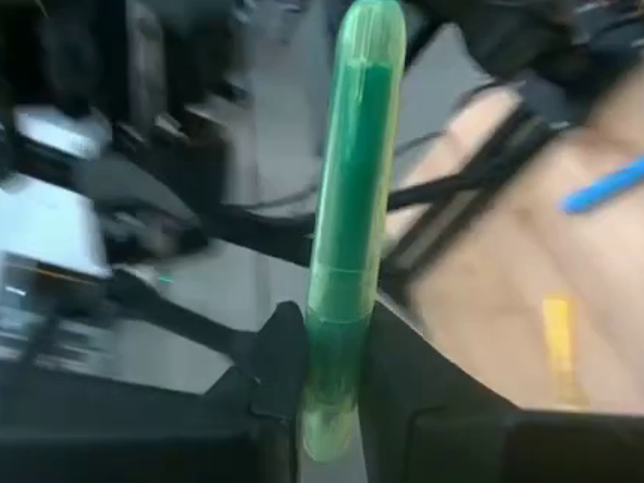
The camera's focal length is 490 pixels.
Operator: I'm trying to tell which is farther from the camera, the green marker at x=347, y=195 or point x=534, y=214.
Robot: Point x=534, y=214
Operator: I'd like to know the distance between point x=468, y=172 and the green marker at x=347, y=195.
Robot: 60.5 cm
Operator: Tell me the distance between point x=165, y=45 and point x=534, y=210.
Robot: 53.9 cm
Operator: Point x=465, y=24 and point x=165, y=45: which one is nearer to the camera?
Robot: Point x=165, y=45
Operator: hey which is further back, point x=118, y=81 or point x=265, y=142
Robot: Point x=265, y=142
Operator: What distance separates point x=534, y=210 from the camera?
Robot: 61.3 cm
